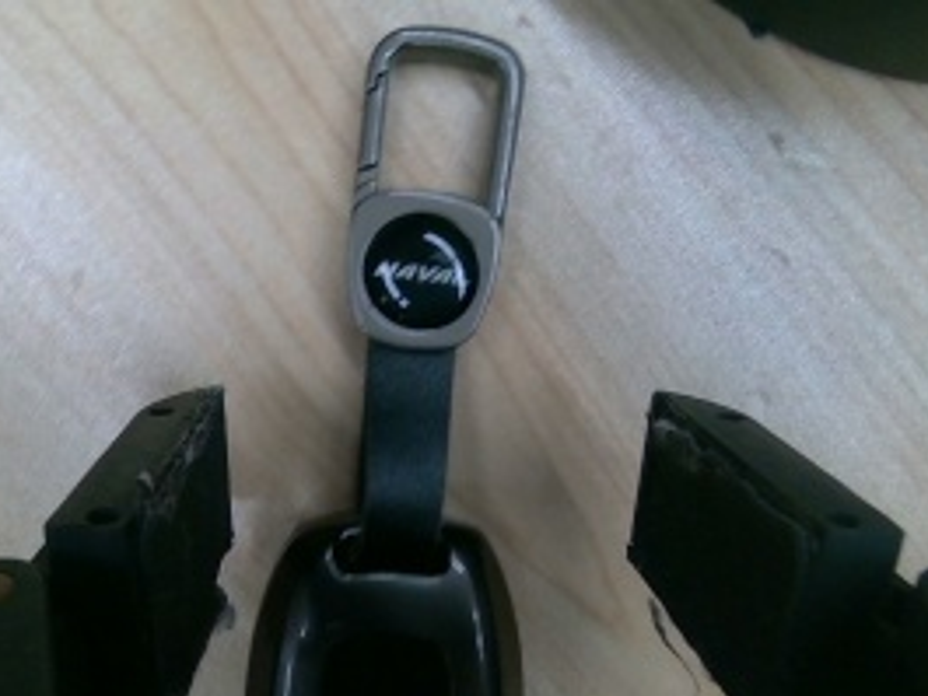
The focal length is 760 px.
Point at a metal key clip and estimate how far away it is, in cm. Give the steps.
Location: (421, 236)
Endpoints: (359, 180), (505, 197)
Apparent size = √((505 − 359)² + (197 − 180)²) = 147 px
True size ≈ 2.1 cm
Distance = focal length × true size / apparent size = 760 × 2.1 / 147 = 10.9 cm
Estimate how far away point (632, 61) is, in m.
0.108
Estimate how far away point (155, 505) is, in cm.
7.2
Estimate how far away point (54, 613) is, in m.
0.066
